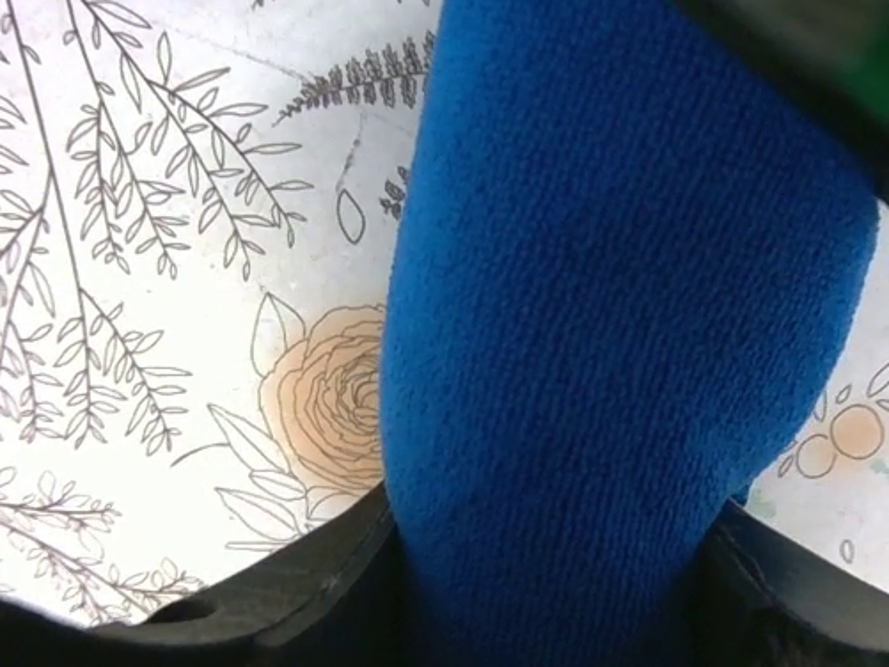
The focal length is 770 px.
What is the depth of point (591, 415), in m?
0.092
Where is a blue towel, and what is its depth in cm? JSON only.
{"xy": [641, 217], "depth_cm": 8.7}
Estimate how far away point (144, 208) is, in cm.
13.3
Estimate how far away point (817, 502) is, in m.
0.165
